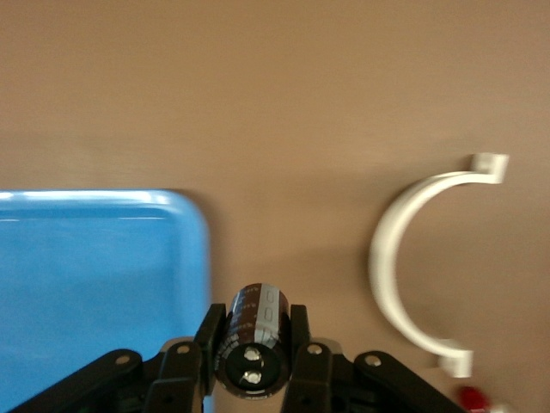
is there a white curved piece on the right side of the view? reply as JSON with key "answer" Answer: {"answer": "yes"}
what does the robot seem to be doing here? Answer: It seems to be picking up or moving a small cylindrical part with its gripper, near a tray.
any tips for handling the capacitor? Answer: Grip gently, don't short the terminals.
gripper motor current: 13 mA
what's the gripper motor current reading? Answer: 13 mA
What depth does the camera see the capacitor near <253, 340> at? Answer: 12.0 cm.
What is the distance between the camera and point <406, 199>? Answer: 28.5 cm.
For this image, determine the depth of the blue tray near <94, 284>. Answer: 27.7 cm.
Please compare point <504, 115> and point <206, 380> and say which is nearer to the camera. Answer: Point <206, 380>.
